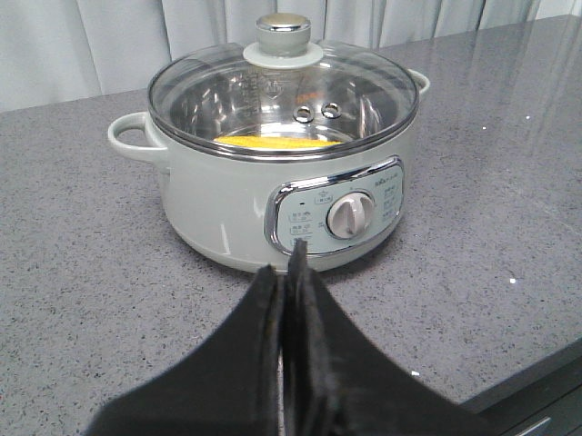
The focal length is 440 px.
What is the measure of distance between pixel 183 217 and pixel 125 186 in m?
0.170

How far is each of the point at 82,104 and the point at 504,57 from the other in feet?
2.447

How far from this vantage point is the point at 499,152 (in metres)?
0.573

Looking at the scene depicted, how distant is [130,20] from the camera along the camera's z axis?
26.29 inches

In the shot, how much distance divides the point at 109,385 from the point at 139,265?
11.8cm

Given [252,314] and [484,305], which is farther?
[484,305]

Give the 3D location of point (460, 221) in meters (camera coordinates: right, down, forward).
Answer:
(0.174, 0.024, 0.463)

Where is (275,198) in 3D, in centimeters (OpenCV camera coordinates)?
(-1.1, 0.0, 32.0)

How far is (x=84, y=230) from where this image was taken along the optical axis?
1.488ft

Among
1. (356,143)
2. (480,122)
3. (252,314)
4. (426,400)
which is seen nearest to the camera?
(426,400)

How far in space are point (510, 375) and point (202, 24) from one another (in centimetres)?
63.6

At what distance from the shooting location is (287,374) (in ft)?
0.346

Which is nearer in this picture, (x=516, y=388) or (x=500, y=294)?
(x=516, y=388)

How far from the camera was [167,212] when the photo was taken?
1.337 feet

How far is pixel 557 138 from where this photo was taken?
60.0 cm

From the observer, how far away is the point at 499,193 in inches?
19.74

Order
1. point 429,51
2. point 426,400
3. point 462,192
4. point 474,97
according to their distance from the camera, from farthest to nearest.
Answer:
point 429,51, point 474,97, point 462,192, point 426,400

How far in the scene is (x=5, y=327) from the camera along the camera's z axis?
1.181ft

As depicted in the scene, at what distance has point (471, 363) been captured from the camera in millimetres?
332

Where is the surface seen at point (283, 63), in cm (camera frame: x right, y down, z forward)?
(-0.7, -10.9, 36.3)

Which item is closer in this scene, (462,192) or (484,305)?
(484,305)

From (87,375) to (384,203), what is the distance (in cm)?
25.5
